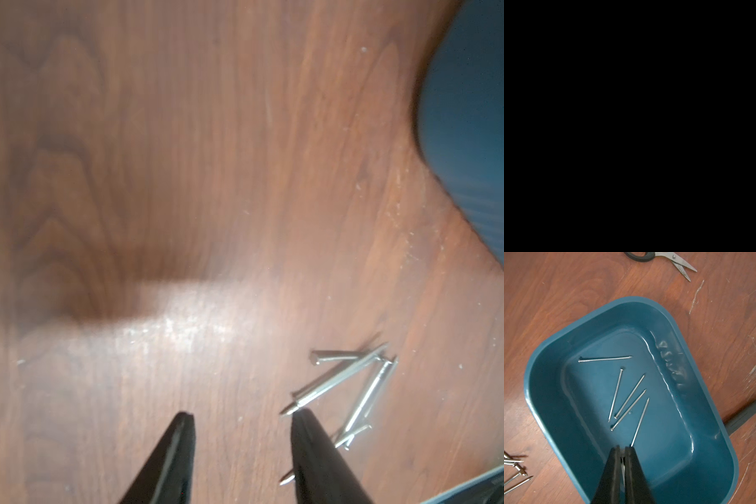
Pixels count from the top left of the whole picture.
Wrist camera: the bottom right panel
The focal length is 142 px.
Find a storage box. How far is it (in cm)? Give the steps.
Pixel: (533, 387)
Endpoints: (556, 456), (705, 385)
Apparent span = sqrt((705 - 556)^2 + (456 - 385)^2) = 165 px
Actual span ≈ 16.4 cm
Distance from the camera = focal length * actual span / apparent span = 142 * 16.4 / 165 = 14.1 cm
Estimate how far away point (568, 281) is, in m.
0.190
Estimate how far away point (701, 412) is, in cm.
17.4
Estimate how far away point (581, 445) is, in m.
0.174
